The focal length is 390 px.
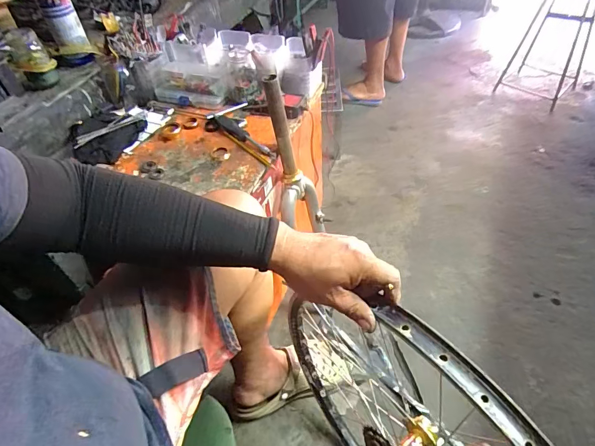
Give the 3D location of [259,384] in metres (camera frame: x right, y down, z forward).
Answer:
(-0.080, 0.337, 0.812)

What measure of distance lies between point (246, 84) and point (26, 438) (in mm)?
744

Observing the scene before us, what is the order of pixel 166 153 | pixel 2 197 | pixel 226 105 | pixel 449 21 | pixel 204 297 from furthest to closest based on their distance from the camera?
pixel 449 21 → pixel 226 105 → pixel 166 153 → pixel 204 297 → pixel 2 197

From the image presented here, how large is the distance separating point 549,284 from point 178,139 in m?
1.034

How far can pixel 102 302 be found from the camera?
50.2 centimetres

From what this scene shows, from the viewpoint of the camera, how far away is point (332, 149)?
4.735 feet

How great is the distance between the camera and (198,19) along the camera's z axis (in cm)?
116.3

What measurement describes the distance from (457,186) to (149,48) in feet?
3.417

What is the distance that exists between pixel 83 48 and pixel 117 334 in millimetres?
707

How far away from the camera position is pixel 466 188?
1336mm

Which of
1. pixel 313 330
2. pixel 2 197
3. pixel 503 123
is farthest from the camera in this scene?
pixel 503 123

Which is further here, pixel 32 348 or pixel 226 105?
pixel 226 105

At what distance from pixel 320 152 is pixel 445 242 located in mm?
484

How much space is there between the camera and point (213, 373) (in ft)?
1.798

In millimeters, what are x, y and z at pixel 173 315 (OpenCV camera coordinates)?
(-160, 119, 501)

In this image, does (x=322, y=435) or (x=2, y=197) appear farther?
(x=322, y=435)

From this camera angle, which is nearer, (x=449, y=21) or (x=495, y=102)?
(x=495, y=102)

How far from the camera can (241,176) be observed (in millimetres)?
716

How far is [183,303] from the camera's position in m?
0.504

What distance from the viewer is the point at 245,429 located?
87.4cm

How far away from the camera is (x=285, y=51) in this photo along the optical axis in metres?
0.899

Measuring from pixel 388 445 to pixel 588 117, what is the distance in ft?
5.483

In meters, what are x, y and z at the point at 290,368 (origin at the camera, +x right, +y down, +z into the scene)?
(-0.015, 0.318, 0.848)
